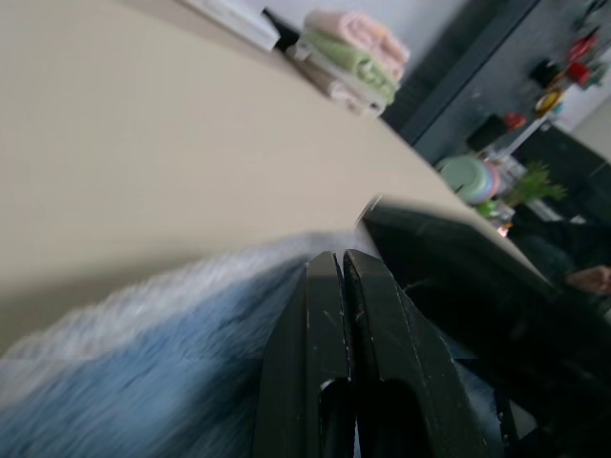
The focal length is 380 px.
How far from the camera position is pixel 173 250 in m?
0.151

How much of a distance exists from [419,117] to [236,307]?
3.474 ft

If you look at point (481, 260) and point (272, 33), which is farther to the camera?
point (272, 33)

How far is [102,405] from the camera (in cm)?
6.3

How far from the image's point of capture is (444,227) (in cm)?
11.7

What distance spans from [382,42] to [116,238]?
582 mm

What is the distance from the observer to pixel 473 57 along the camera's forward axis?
0.952m

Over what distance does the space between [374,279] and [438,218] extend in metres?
0.052

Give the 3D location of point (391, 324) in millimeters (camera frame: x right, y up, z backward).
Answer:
(15, -17, -66)

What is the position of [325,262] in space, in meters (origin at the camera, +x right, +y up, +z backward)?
(0.005, -0.008, -0.088)

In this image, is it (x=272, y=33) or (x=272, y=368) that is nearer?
(x=272, y=368)

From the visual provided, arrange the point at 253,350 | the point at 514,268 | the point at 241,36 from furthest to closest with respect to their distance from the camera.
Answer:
the point at 241,36 → the point at 514,268 → the point at 253,350

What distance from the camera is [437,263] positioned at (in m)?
0.113

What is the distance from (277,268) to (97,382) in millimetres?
47

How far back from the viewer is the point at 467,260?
11.0cm

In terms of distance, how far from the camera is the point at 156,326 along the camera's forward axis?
0.233 ft

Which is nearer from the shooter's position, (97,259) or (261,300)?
(261,300)

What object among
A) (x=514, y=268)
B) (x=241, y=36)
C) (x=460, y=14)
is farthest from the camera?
(x=460, y=14)

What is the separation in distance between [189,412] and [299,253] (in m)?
0.048

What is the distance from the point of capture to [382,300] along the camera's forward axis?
72 mm

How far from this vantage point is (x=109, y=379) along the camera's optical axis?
2.53 inches

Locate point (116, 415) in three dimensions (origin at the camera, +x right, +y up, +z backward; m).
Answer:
(-0.032, -0.032, -0.064)
